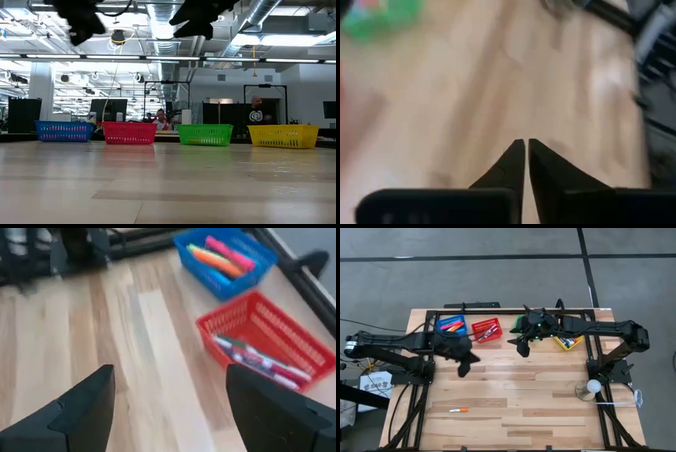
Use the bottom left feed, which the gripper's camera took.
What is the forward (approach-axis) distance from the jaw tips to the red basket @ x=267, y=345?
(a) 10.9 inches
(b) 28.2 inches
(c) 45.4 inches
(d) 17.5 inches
(a)
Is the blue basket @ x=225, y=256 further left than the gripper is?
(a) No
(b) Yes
(a)
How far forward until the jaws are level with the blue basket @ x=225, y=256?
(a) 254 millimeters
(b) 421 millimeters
(b)
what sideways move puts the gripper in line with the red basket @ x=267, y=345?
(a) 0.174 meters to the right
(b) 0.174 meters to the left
(a)
